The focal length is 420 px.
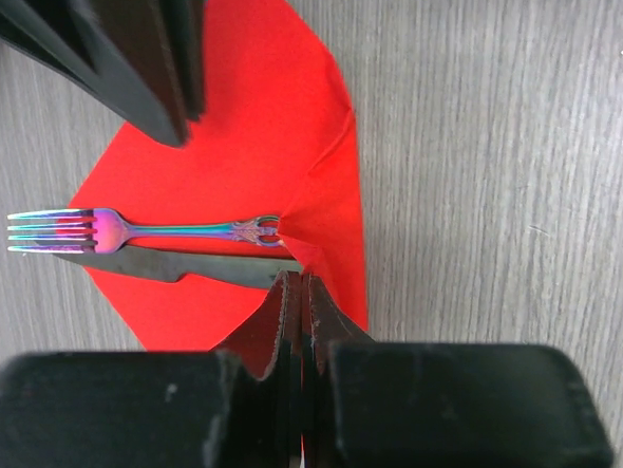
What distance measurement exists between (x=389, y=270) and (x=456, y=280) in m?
0.030

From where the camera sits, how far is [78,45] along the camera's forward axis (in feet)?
0.386

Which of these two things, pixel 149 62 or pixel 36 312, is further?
pixel 36 312

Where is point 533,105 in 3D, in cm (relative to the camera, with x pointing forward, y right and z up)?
(15.6, 8.4, 4.9)

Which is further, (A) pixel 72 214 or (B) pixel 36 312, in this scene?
(B) pixel 36 312

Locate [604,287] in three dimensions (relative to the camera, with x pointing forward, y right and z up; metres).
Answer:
(0.161, 0.115, -0.021)

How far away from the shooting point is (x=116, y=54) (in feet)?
0.340

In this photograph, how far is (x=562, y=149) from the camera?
15.6 centimetres

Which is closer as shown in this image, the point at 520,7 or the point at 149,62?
the point at 149,62

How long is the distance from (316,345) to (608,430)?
0.164m

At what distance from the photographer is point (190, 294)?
9.28 inches

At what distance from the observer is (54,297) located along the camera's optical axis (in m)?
0.282

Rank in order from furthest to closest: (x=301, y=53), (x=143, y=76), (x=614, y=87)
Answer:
(x=301, y=53) → (x=614, y=87) → (x=143, y=76)

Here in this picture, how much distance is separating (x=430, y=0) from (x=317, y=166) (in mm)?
80

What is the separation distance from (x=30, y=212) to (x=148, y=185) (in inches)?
3.92

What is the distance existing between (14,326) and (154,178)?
186 mm

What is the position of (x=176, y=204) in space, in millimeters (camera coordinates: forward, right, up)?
(226, -73, 16)

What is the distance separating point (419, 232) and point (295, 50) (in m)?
0.098

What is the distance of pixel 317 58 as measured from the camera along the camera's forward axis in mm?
181

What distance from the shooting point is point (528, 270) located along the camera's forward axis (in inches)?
6.68

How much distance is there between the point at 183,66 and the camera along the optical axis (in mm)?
144

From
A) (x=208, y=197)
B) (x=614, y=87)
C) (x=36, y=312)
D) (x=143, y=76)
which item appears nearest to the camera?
(x=143, y=76)

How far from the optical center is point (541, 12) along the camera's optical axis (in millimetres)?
149
